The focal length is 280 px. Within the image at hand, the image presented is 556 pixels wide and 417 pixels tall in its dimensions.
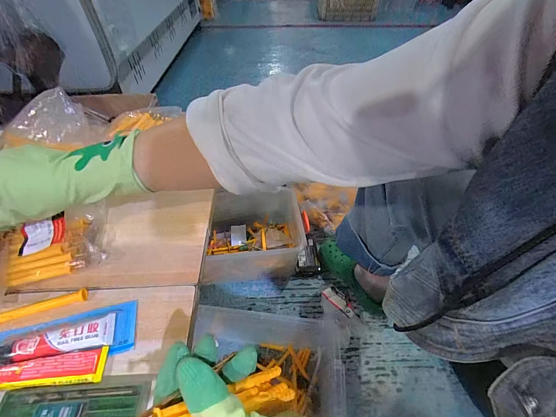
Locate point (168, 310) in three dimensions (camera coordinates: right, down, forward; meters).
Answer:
(-0.112, 0.103, 0.284)

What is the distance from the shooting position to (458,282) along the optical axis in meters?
0.242

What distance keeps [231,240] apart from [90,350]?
0.592m

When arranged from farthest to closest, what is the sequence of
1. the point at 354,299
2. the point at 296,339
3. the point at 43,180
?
the point at 354,299 > the point at 296,339 > the point at 43,180

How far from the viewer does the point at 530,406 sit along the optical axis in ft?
0.548

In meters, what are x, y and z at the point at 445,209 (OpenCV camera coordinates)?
(0.260, 0.000, 0.436)

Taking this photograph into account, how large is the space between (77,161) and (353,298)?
0.707 meters

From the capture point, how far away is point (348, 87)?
0.208 m

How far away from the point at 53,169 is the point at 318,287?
0.681 meters

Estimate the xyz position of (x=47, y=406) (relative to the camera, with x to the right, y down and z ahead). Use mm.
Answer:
(-181, 155, 218)

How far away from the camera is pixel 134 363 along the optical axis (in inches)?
9.89

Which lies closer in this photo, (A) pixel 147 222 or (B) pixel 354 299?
(A) pixel 147 222

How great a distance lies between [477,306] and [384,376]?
1.821 ft

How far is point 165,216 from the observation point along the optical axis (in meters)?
0.373

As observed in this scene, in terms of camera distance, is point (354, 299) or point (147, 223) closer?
point (147, 223)

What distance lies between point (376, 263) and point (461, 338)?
1.317 ft

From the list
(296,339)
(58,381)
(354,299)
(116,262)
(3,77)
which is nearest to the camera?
(58,381)

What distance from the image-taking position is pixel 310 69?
0.227 m

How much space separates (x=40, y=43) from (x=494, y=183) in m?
1.144

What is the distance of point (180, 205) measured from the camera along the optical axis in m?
0.387

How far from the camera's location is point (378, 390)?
63.2 centimetres

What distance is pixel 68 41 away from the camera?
0.877 m
